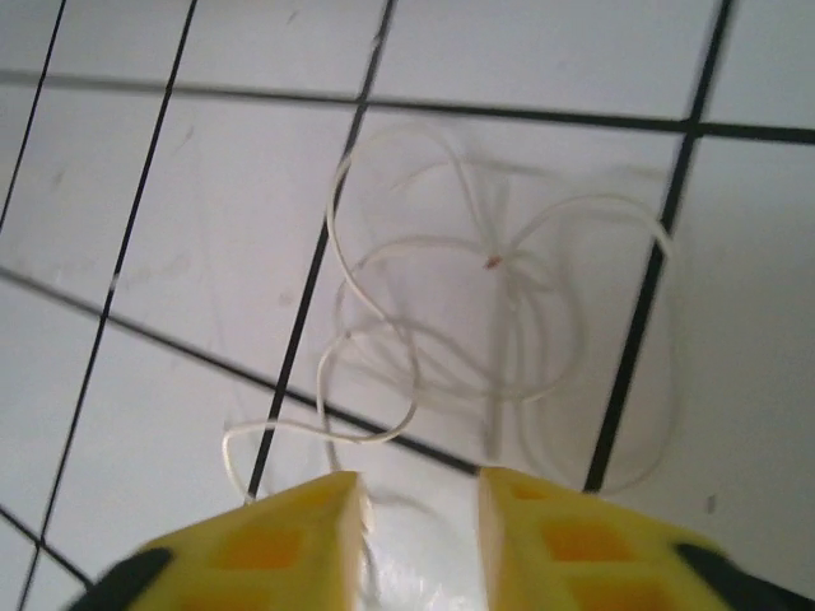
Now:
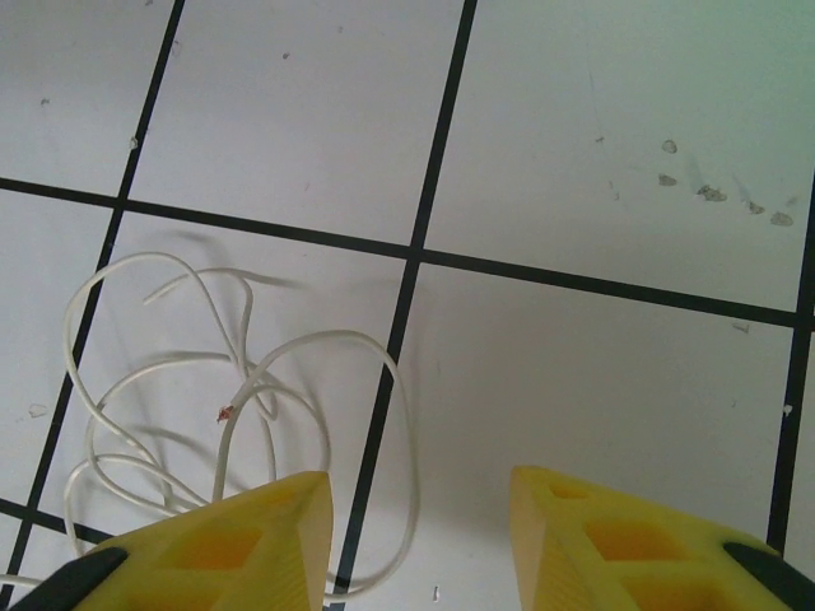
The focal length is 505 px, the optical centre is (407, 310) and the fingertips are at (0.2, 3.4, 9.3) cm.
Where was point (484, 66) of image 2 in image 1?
out of view
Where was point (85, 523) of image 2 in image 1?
[333, 399]
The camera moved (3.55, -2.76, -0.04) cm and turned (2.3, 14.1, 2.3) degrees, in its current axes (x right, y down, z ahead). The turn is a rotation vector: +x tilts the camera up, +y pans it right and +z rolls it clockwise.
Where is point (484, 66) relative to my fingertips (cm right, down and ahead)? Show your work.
Same point in image 1: out of view, so can't triangulate
Estimated depth ≈ 14.8 cm
Right of the camera = (x − centre x) × depth / focal length = (484 − 407) × 14.8 / 505 = 2.3 cm
Down from the camera = (y − centre y) × depth / focal length = (66 − 310) × 14.8 / 505 = -7.2 cm
From the fingertips = (right, down, depth) − fingertips = (2.3, -7.2, 14.8) − (0.2, 3.4, 9.3) = (2.1, -10.6, 5.5) cm
Between the fingers? no
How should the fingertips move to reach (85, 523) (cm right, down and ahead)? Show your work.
Same point in image 1: (333, 399)
Lens distortion: small
Without the rotation = (333, 399) rotated by (-2.3, -14.1, -2.3) degrees = (202, 433)
Parallax in x = 202 − 85 = 117 px
Pixels from centre = 202 − 407 = -205 px
Depth = (focal length × move right − pixels from centre × move ahead) / parallax = (505 × 3.55 − (-205) × (-0.04)) / 117 = (1792.75 − 8.2) / 117 = 1784.55 / 117 = 15.3 cm
Right of the camera = (x − centre x) × depth / focal length = (85 − 407) × 15.3 / 505 = -9.8 cm
Down from the camera = (y − centre y) × depth / focal length = (523 − 310) × 15.3 / 505 = 6.5 cm
From the fingertips = (right, down, depth) − fingertips = (-9.8, 6.5, 15.3) − (0.2, 3.4, 9.3) = (-10.0, 3.1, 6.0) cm
Between the fingers? no
